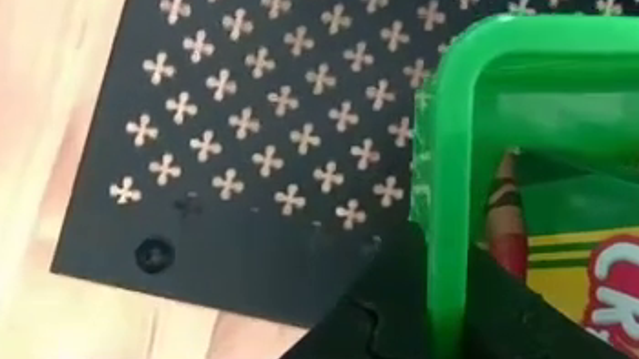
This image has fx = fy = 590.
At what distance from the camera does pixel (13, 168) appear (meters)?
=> Pixel (13, 168) sits about 0.284 m away.
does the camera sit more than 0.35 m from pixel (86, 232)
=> No
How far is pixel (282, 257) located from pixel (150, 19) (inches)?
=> 2.7 in or so.
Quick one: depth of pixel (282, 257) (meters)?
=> I'd say 0.153 m.
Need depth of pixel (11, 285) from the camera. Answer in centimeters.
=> It's 28.5 cm away.
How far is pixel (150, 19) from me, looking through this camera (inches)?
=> Estimated at 5.9 in.
